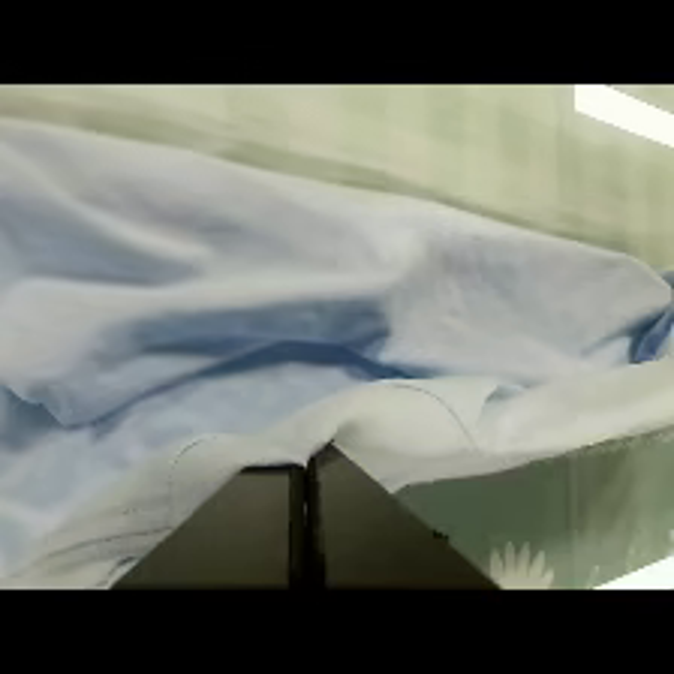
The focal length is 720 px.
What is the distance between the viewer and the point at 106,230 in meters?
0.309

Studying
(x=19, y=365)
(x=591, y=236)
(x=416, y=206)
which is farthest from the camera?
(x=591, y=236)

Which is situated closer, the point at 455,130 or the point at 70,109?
the point at 70,109

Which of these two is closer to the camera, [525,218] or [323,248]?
[323,248]

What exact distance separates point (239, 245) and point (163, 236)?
4.0cm

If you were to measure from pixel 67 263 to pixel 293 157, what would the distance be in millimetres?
147

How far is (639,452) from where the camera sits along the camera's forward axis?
0.649 metres

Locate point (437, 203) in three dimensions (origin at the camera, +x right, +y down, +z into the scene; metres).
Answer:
(0.081, -0.095, 0.472)

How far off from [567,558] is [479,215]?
0.275m

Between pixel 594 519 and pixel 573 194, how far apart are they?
26.7 cm

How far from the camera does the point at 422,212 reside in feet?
1.444

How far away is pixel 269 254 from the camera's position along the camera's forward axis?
1.187 feet

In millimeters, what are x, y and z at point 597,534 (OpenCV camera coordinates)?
(233, 153, 593)

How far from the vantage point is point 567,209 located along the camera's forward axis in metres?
0.583

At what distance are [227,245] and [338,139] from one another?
11.5 cm

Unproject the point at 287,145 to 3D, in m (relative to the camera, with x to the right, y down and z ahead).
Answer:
(-0.014, -0.110, 0.392)

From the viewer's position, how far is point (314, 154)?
0.405m

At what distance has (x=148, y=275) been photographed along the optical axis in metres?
0.324

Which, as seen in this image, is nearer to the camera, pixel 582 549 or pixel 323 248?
pixel 323 248

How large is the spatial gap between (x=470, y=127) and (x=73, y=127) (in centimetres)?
29.1

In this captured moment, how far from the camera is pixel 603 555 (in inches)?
23.58

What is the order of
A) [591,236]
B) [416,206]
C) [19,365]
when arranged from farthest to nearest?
[591,236], [416,206], [19,365]

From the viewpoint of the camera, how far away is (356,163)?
0.427 metres
